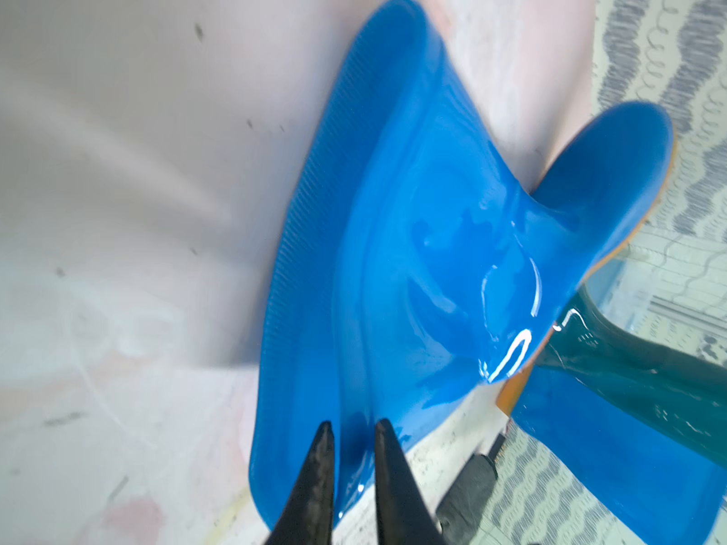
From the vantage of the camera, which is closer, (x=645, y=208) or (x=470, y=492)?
(x=645, y=208)

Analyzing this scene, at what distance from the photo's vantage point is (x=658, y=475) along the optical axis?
44.5 centimetres

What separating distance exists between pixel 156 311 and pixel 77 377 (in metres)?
0.025

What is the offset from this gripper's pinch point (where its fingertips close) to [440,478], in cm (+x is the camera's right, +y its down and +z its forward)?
(12.1, 25.0, 38.7)

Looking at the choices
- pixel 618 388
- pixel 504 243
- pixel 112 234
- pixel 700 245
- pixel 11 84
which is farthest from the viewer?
pixel 700 245

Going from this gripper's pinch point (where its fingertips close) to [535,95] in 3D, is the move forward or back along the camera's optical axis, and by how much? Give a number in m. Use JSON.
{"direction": "forward", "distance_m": 0.119}

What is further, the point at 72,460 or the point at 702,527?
the point at 702,527

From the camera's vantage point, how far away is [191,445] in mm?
122

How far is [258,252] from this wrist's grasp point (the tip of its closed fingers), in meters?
0.067

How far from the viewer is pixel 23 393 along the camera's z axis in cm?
7.8

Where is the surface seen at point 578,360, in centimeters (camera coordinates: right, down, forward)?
(27.7, 10.5, 40.4)

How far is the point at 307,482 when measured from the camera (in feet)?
0.233

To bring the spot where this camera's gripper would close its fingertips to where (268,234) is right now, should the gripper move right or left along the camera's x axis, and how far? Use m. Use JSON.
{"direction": "left", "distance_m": 0.032}

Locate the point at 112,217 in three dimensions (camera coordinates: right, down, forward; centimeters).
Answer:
(-6.5, -1.3, 7.7)

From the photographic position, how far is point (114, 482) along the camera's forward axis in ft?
0.345

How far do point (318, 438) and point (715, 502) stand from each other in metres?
0.611

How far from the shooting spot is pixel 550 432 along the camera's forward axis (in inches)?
20.69

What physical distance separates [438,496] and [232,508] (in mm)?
473

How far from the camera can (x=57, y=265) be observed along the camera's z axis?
0.073 meters

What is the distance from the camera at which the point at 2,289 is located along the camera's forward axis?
0.068 metres

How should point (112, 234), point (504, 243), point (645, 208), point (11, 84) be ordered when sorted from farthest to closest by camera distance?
point (645, 208) → point (504, 243) → point (112, 234) → point (11, 84)

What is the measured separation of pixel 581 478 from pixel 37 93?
0.676 m

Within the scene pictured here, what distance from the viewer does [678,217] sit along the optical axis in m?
0.490

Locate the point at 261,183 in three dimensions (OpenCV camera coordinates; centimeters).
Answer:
(-3.4, -2.8, 10.1)

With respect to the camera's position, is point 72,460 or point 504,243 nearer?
point 72,460

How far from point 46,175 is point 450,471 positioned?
60.1cm
